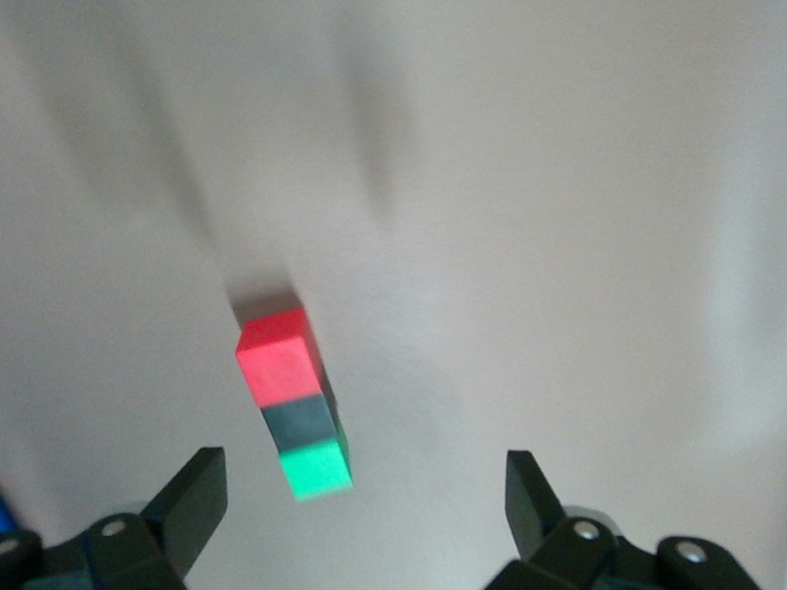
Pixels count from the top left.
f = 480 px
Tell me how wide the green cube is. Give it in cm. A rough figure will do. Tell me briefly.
About 3 cm across.
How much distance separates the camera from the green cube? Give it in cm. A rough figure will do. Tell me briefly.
Estimated at 25 cm.
